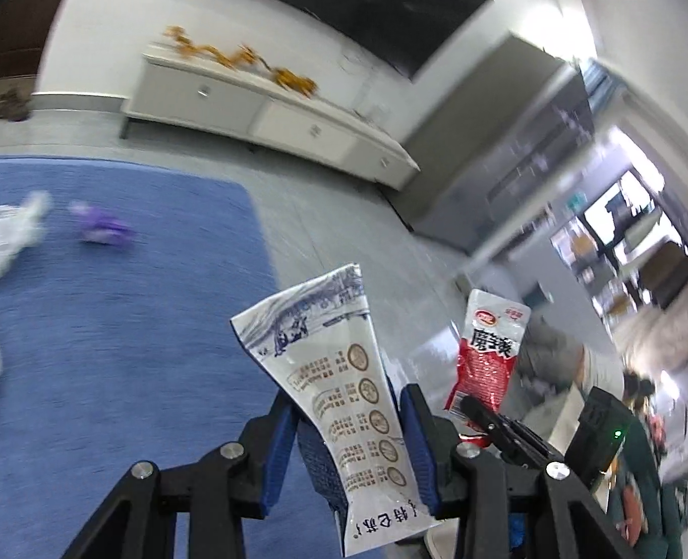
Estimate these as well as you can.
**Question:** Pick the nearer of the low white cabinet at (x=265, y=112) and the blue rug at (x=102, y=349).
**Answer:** blue rug

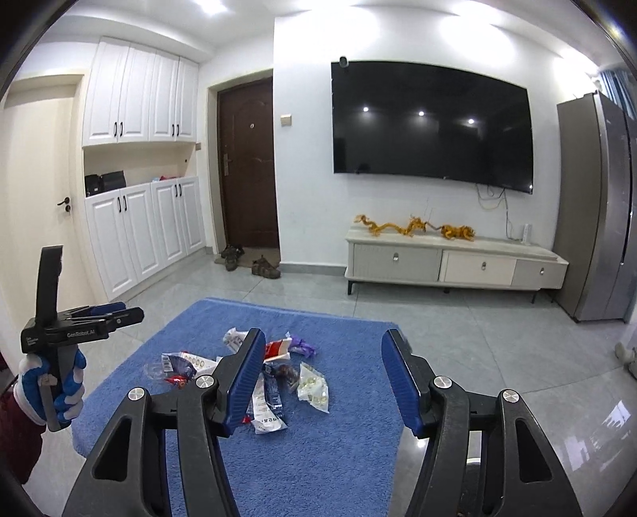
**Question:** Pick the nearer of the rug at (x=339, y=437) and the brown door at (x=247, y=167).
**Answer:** rug

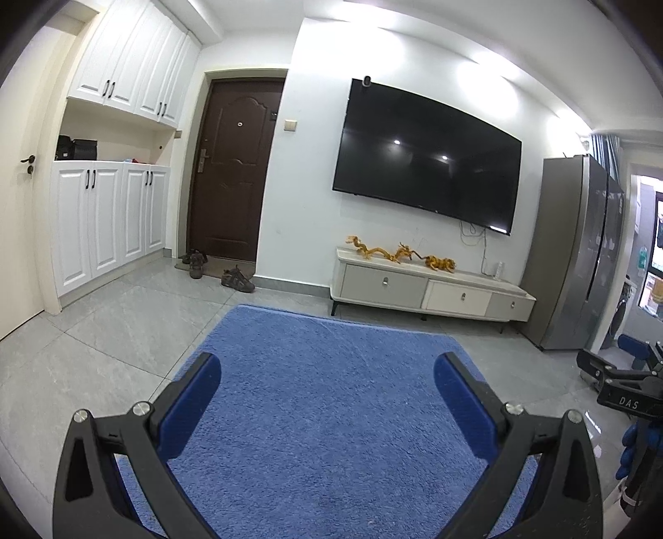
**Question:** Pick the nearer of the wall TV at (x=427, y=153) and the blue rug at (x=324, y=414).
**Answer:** blue rug

